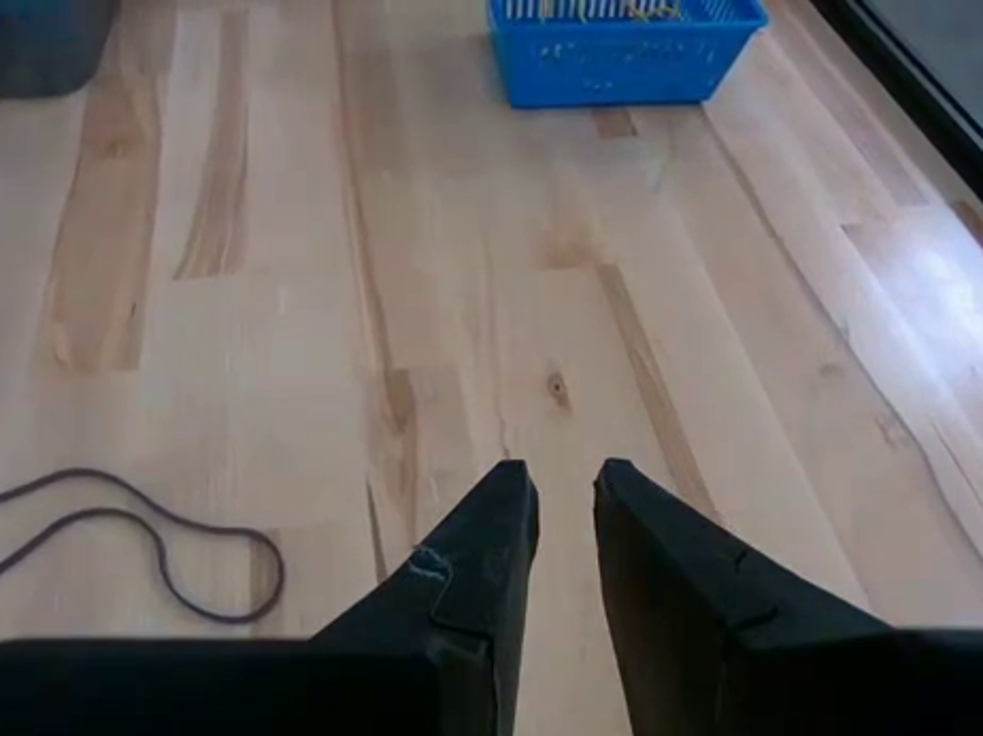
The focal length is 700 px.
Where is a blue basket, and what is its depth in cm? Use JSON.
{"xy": [588, 52], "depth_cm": 37.6}
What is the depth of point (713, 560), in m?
0.073
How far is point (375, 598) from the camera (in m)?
0.064
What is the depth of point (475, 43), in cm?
44.6
